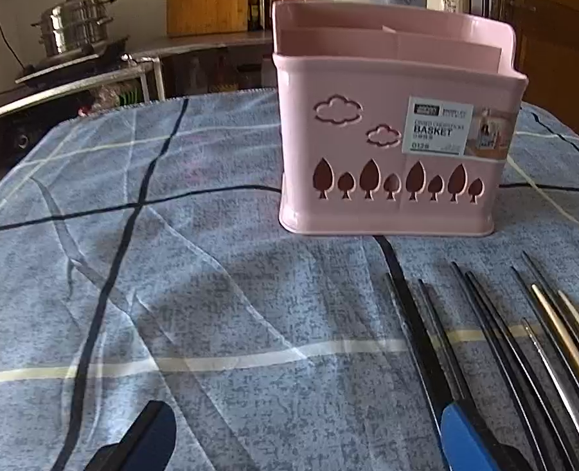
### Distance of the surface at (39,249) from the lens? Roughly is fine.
The surface at (39,249) sits about 0.25 m away.

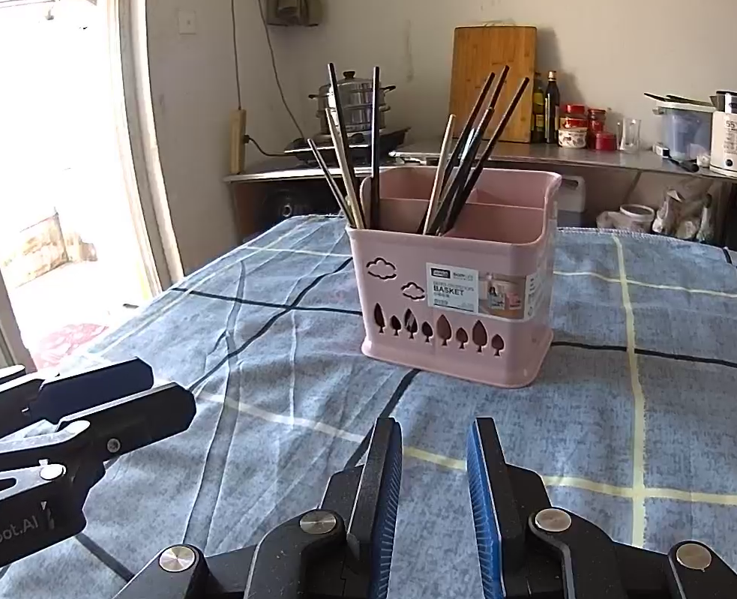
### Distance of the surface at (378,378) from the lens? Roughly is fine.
The surface at (378,378) sits about 0.35 m away.

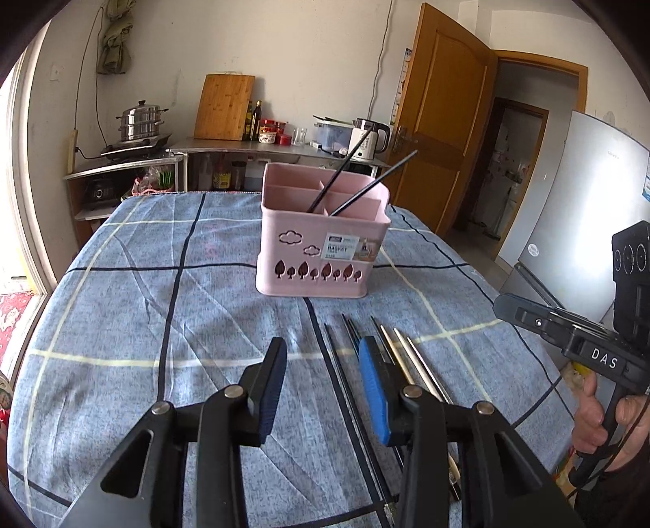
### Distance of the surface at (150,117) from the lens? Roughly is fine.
The surface at (150,117) sits about 0.86 m away.

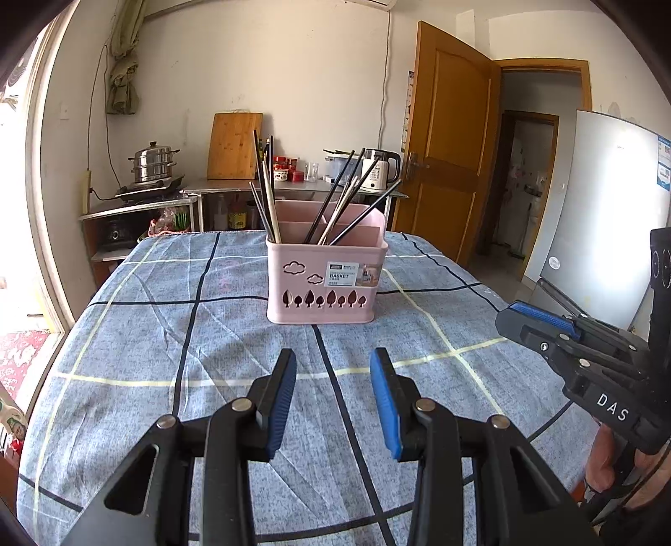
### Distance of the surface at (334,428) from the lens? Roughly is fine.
The surface at (334,428) sits about 0.21 m away.

